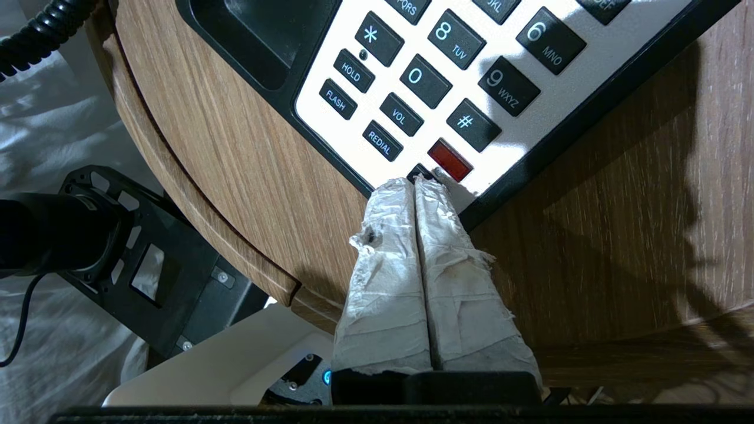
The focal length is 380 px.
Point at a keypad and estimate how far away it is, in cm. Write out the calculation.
Location: (454, 37)
Edges: (437, 23), (474, 56)
Apparent size = √((474 - 437)² + (56 - 23)²) = 50 px
True size ≈ 1.5 cm
Distance from the camera = focal length × true size / apparent size = 380 × 1.5 / 50 = 11.4 cm
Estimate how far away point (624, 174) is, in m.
0.136
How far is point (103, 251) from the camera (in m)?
0.431
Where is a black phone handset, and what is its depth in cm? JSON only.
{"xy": [56, 22], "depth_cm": 19.9}
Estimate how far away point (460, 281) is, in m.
0.085
